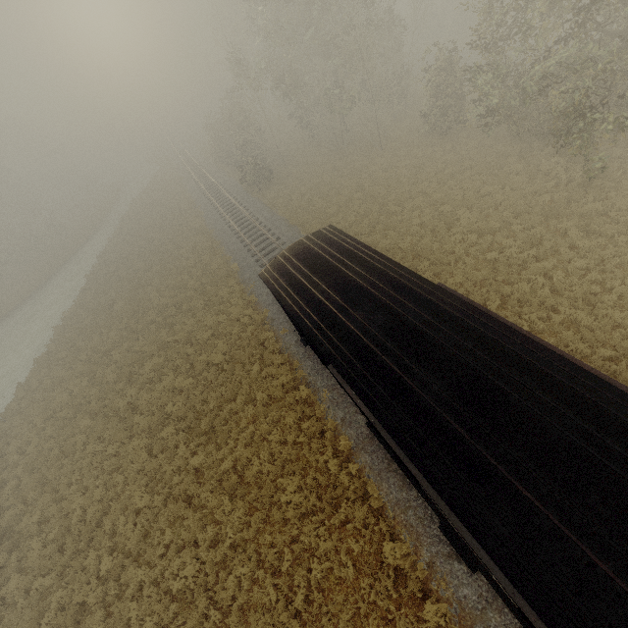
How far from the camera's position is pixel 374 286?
8.79 m

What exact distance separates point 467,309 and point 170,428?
1425 cm

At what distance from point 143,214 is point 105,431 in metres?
34.5

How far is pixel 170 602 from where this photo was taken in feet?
35.0

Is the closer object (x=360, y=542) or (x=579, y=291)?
(x=360, y=542)

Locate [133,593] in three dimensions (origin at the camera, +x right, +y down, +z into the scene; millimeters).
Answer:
(-6536, 10134, 11398)

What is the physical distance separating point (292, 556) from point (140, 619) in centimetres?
578

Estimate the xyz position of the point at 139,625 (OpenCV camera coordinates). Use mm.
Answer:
(-5803, 10379, 10461)

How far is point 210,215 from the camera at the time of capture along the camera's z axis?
32312 mm

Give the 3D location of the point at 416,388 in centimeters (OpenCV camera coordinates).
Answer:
(208, 150, 638)

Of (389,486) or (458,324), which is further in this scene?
(389,486)

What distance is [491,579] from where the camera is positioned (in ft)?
22.5

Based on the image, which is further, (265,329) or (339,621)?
(265,329)

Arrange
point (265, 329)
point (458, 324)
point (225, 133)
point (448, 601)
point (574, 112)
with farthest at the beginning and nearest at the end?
point (225, 133) > point (265, 329) > point (574, 112) > point (448, 601) > point (458, 324)

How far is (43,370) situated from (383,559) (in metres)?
27.6

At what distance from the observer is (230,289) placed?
72.0ft

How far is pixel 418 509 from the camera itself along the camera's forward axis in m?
9.36

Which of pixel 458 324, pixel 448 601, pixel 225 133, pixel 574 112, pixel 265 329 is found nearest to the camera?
pixel 458 324

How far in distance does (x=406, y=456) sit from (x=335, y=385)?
7523mm

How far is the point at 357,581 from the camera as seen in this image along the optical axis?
30.3 ft
